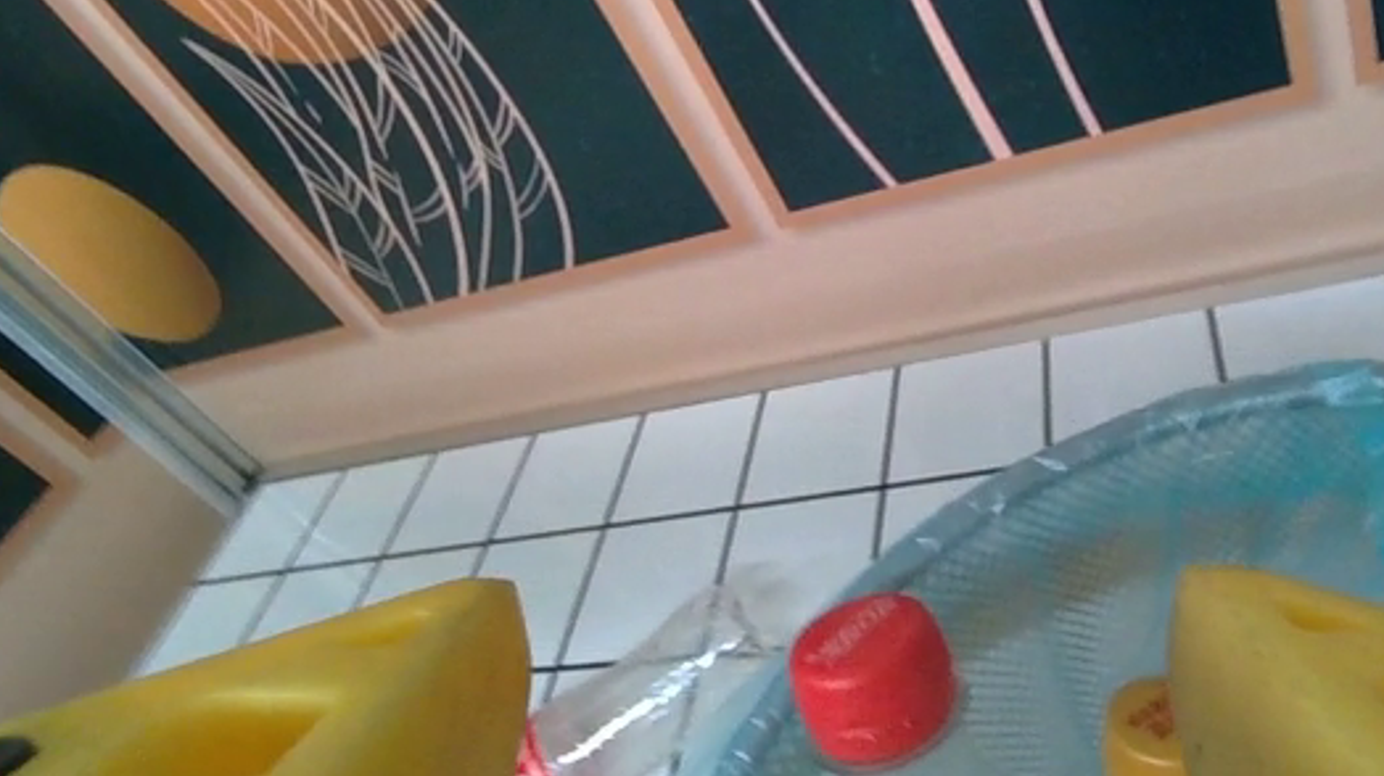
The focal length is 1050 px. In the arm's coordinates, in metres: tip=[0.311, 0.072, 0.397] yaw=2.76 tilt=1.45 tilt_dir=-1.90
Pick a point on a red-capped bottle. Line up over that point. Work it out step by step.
Red-capped bottle: pixel (870, 682)
Spot straight below the gripper: below the image
Offset right in the image: about -0.028 m
Offset up in the image: about 0.052 m
Image right, in the arm's axes = (cos(yaw), sin(yaw)) = (cos(2.76), sin(2.76)) = (-0.928, 0.372)
Image up, in the arm's axes = (-sin(yaw), cos(yaw)) = (-0.372, -0.928)
Move = offset right * image right + offset up * image up = -0.028 * (-0.928, 0.372) + 0.052 * (-0.372, -0.928) = (0.007, -0.059) m
New position = tip + move = (0.311, 0.072) + (0.007, -0.059) = (0.318, 0.013) m
Distance to move = sqrt(0.007^2 + (-0.059)^2) = 0.059 m
Lined up before moving (within 0.02 m)? 0.059 >= 0.02, so no
